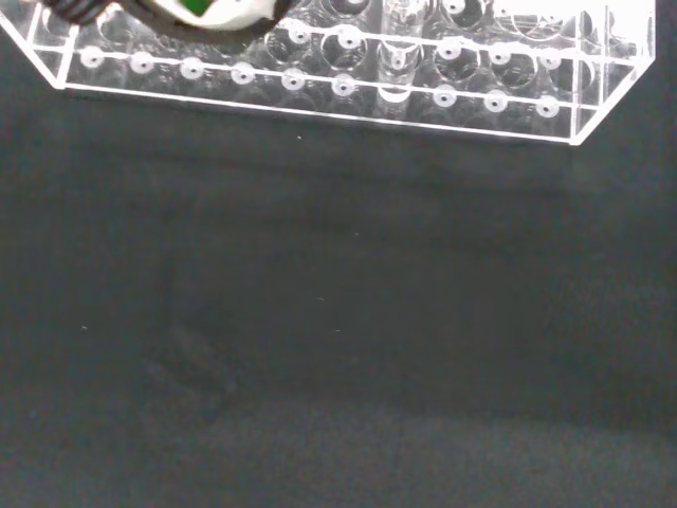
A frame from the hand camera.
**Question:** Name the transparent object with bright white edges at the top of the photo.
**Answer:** A clear plastic rack

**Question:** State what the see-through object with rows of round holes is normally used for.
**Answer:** Holding tubes upright

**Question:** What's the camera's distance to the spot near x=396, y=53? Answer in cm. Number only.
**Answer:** 26.4

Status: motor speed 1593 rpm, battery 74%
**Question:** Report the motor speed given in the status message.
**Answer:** 1593 rpm

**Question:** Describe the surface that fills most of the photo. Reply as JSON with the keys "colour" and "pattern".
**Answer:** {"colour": "dark grey", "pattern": "plain"}

